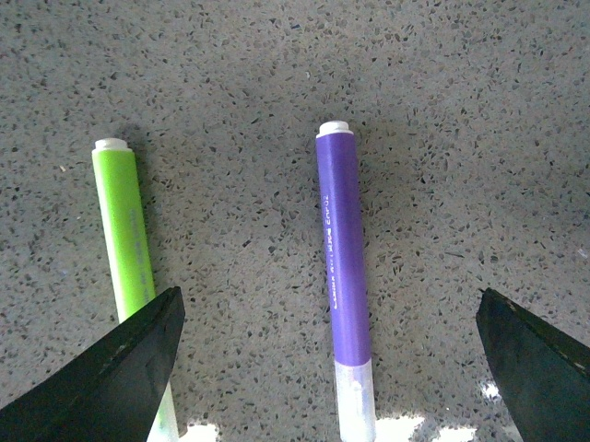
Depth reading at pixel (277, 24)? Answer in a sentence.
In camera coordinates, pixel (277, 24) has a depth of 153 millimeters.
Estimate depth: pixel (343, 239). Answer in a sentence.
In camera coordinates, pixel (343, 239) has a depth of 144 millimeters.
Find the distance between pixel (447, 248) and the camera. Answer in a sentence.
Along the camera's viewing axis, pixel (447, 248) is 153 millimeters out.
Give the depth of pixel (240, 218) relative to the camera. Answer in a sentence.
From where the picture was taken, pixel (240, 218) is about 154 millimeters away.
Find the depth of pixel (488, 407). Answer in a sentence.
Measured from the camera, pixel (488, 407) is 153 millimeters away.
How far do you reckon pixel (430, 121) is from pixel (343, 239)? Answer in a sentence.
A straight line from pixel (430, 121) to pixel (343, 239) would be 63 millimeters long.
